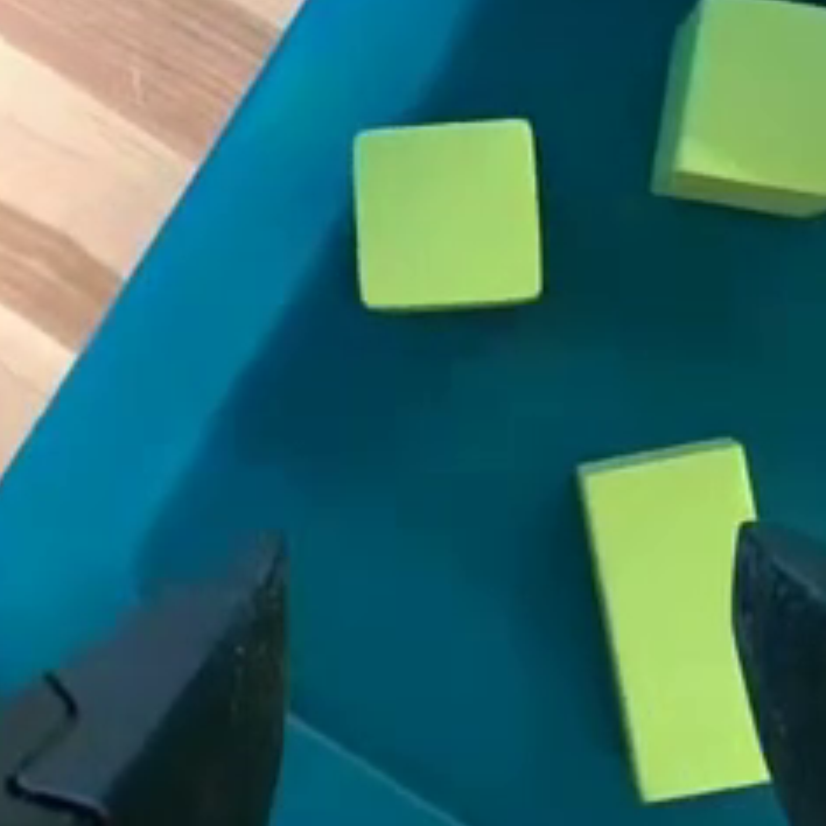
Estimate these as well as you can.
If the yellow-green block near (663, 498) were slid straight toward the yellow-green cube near (446, 176), would it move left or right across the image?
Left

Which side of the yellow-green block near (663, 498) would you tap to send it toward the middle of the picture, left or right?
Right

